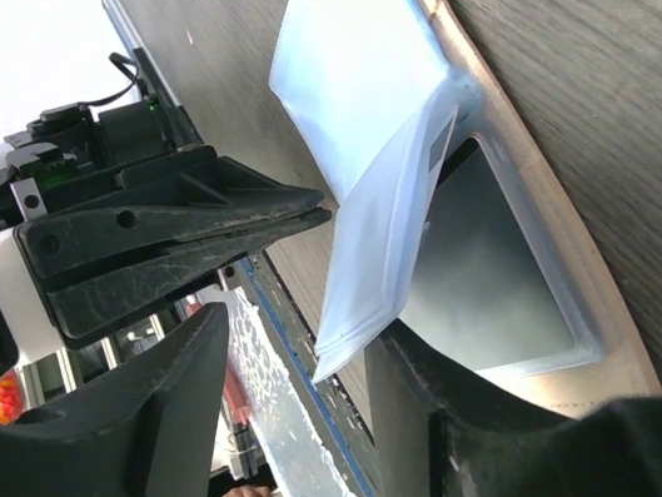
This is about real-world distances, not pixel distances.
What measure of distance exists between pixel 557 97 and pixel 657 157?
24 mm

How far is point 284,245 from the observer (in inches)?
13.24

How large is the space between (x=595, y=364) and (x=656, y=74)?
0.224 ft

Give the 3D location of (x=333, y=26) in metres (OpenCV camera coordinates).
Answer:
(0.001, -0.071, 0.173)

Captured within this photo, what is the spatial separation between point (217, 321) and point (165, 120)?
42.2 cm

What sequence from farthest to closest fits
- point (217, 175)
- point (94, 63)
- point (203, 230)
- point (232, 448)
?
1. point (232, 448)
2. point (94, 63)
3. point (217, 175)
4. point (203, 230)

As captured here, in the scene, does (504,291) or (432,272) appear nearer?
(504,291)

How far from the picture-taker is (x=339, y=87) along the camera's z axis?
0.600 feet

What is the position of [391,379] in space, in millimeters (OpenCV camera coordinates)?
(10, 23, 95)

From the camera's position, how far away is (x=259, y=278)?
0.432 meters

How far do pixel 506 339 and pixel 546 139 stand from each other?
61 millimetres

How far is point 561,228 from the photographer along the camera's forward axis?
12.5 centimetres

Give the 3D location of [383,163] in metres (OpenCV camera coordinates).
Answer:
(0.015, -0.024, 0.157)

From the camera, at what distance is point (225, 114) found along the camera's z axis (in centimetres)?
35.4

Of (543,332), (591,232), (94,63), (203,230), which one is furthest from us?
(94,63)

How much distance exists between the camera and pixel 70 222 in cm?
21.4

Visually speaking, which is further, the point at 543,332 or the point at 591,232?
the point at 543,332

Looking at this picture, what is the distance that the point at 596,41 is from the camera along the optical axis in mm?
100

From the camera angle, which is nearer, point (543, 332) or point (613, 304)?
point (613, 304)

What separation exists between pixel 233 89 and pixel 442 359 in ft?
0.843

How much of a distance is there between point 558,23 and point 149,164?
194mm

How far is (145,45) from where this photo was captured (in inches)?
20.92

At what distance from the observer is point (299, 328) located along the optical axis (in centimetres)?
37.9
